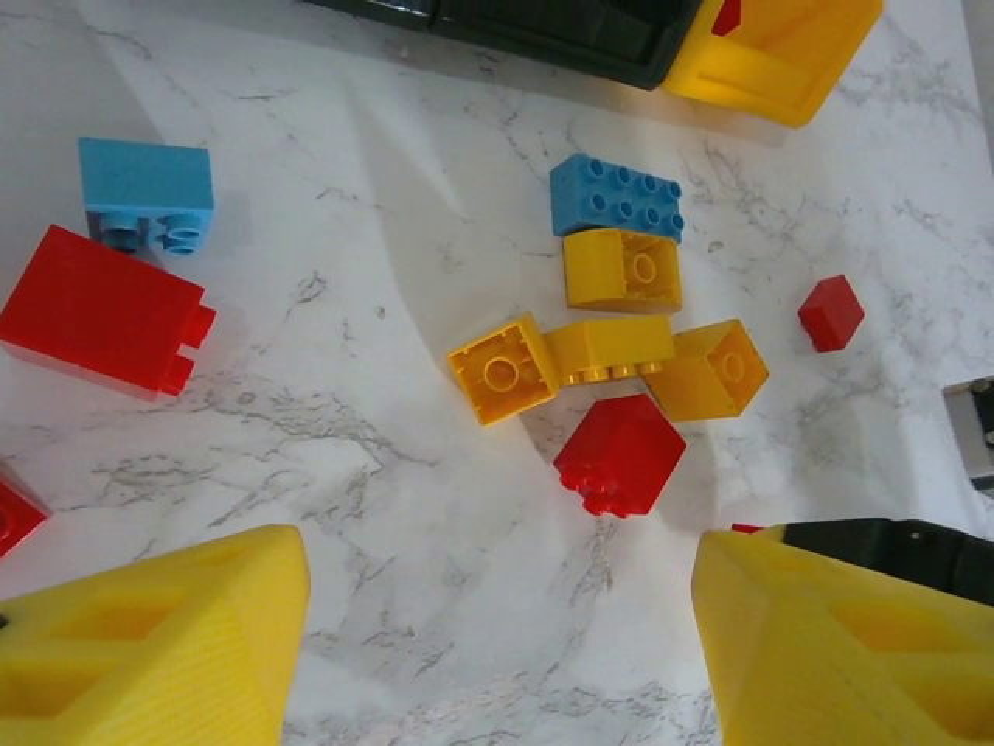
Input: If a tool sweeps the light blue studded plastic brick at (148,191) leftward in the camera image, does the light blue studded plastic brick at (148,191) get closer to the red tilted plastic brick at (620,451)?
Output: No
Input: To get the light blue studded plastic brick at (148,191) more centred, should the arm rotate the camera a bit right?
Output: No
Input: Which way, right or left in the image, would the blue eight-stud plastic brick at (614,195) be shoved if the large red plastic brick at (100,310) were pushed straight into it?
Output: Right
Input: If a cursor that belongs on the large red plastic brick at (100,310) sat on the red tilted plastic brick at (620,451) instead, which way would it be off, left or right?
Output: Right
